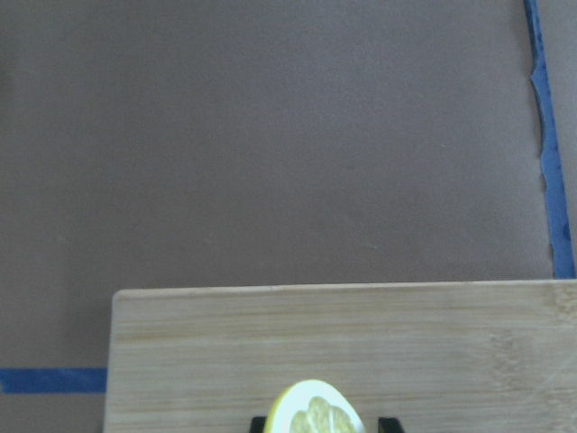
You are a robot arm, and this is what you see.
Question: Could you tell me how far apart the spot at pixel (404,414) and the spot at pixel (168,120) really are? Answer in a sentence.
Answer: The segment joining the spot at pixel (404,414) and the spot at pixel (168,120) has a length of 0.167m.

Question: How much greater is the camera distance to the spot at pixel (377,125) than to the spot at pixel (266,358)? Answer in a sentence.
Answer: The additional distance from the camera to the spot at pixel (377,125), beyond the spot at pixel (266,358), is 0.042m.

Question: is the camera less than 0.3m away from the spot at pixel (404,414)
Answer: yes

